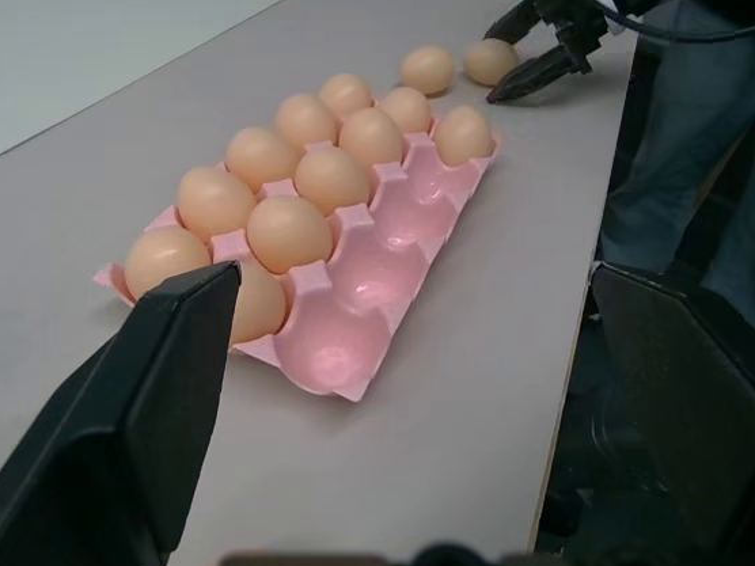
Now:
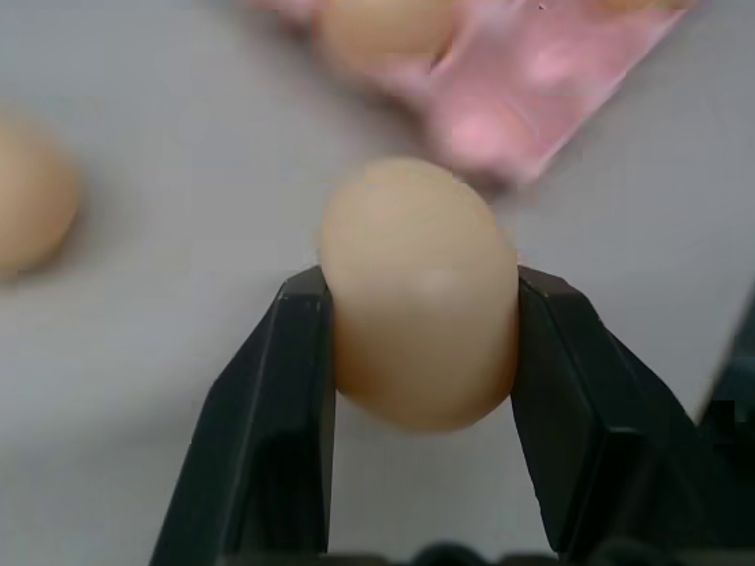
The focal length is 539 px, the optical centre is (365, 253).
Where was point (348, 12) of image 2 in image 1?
hidden
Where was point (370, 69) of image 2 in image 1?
[232, 346]
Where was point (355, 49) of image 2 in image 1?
hidden
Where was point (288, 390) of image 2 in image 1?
on the gripper
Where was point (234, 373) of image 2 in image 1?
on the gripper
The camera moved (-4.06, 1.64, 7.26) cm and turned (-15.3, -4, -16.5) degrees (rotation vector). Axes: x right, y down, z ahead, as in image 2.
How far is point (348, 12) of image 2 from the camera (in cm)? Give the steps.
Match in image 1: hidden, so can't triangulate
Depth ≈ 14.3 cm
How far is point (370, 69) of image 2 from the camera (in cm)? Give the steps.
Match in image 1: (232, 346)
Lens distortion: small
Without the rotation = (232, 346) rotated by (15.3, 4, 16.5) degrees = (271, 167)
Parallax in x = 271 - 370 = -99 px
Pixels from centre = 271 - 365 = -94 px
Depth = (focal length · move right - pixels from centre · move ahead) / parallax = (539 · (-4.06) - (-94) · 7.26) / (-99) = (-2188.34 - (-682.44)) / (-99) = -1505.9 / (-99) = 15.2 cm
